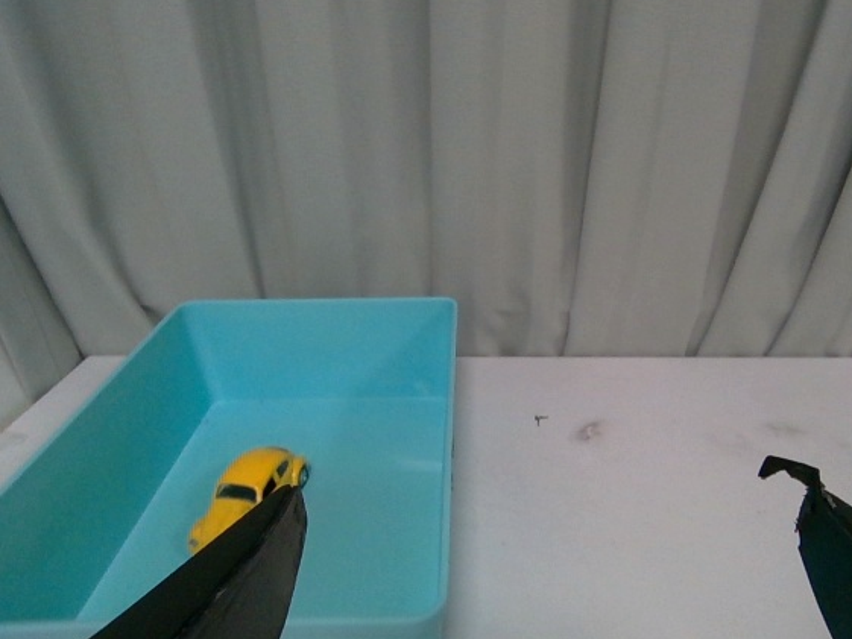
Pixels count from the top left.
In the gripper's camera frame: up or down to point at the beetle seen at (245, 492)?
down
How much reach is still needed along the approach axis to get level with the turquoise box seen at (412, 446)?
13 inches
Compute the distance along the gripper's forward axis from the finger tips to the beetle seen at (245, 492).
8 inches
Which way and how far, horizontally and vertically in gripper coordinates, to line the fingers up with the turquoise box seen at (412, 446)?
left: 3 inches, down: 10 inches
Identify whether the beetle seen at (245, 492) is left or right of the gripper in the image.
left
